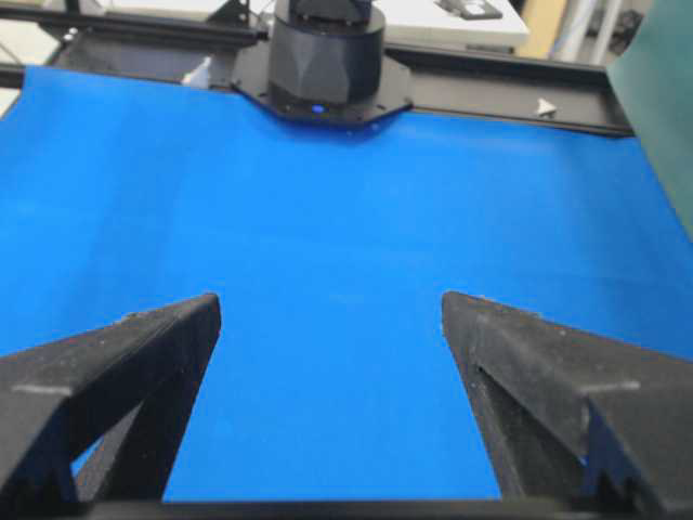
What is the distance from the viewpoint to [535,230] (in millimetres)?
655

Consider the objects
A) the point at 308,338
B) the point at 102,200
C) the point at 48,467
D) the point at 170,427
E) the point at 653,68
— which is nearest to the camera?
the point at 48,467

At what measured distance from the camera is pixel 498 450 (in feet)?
0.406

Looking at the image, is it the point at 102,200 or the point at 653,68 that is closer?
the point at 102,200

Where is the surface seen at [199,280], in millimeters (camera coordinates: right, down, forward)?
(-112, 9, 551)

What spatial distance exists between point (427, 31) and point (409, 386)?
2.469 ft

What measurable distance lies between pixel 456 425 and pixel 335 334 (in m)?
0.112

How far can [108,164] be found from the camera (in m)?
0.647

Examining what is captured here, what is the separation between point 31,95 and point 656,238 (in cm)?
63.3

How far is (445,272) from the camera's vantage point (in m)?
0.599

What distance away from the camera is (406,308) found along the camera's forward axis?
0.561m

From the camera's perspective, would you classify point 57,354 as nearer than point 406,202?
Yes

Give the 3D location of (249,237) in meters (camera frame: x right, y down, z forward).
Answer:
(-0.079, -0.026, 0.599)

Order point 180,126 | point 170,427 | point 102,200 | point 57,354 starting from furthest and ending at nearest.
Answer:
point 180,126 → point 102,200 → point 170,427 → point 57,354

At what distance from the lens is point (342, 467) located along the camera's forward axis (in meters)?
0.442

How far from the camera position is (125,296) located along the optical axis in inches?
20.65

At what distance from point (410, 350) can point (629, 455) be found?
0.453 m

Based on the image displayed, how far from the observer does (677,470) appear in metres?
0.077

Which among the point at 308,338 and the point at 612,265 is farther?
the point at 612,265

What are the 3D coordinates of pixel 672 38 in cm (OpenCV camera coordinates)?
(36.8, -25.7, 78.3)

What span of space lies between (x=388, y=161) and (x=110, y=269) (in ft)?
0.980

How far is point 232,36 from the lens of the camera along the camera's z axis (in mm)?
861

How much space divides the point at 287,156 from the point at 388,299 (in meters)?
0.209
